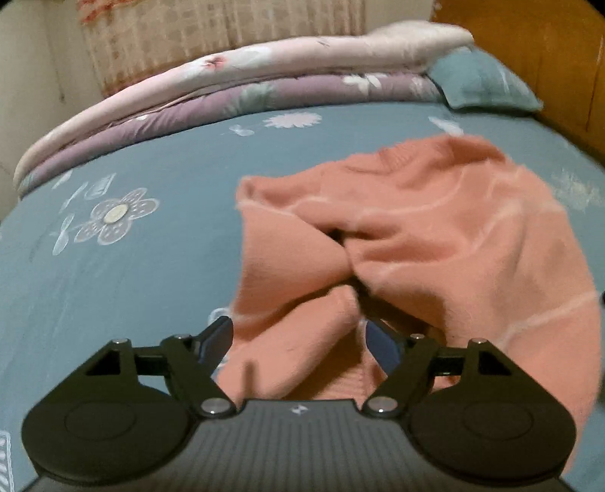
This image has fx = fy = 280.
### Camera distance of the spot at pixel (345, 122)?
0.629 m

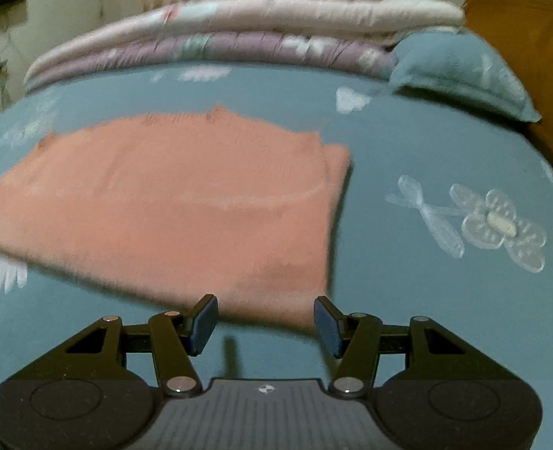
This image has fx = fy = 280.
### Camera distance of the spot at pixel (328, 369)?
0.155 m

